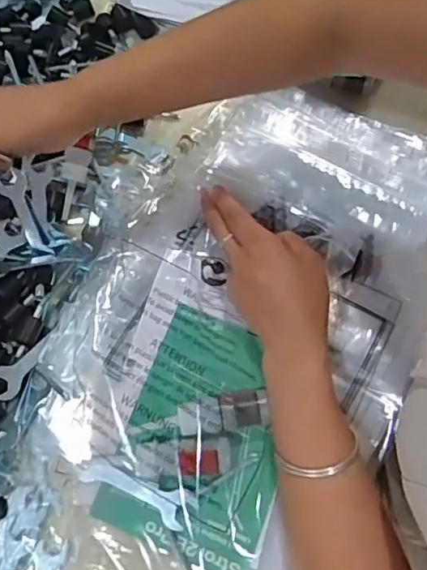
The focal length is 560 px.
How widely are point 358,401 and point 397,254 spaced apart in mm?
132

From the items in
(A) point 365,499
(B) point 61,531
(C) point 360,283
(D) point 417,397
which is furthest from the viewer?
(C) point 360,283

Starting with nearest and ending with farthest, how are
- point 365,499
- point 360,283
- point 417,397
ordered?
point 417,397, point 365,499, point 360,283

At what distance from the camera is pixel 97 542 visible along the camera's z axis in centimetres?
42.8

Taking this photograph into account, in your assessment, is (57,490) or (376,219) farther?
(376,219)

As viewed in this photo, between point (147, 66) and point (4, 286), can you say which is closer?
point (147, 66)

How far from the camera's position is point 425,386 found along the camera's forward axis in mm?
348

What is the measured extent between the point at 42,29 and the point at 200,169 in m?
0.26

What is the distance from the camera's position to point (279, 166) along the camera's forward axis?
0.51 metres

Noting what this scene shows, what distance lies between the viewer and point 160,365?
42.9 cm

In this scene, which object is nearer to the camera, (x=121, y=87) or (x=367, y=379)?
(x=121, y=87)

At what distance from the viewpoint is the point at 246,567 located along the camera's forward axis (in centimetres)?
41.8

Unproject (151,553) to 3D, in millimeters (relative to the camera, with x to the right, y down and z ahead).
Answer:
(-46, 197, 425)

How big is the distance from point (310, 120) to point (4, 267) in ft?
1.01

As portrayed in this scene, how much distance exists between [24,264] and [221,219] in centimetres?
18.0

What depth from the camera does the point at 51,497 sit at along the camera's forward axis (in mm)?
444

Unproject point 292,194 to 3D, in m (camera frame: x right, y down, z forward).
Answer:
(0.072, -0.083, 0.504)

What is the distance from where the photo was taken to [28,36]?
1.941ft

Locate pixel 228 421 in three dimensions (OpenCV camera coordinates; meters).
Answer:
(0.012, 0.104, 0.439)

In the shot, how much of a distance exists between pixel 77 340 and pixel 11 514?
0.448ft

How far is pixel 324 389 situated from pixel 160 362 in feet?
0.40

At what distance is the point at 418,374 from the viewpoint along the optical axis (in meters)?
0.36

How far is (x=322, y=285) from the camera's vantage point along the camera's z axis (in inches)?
16.75
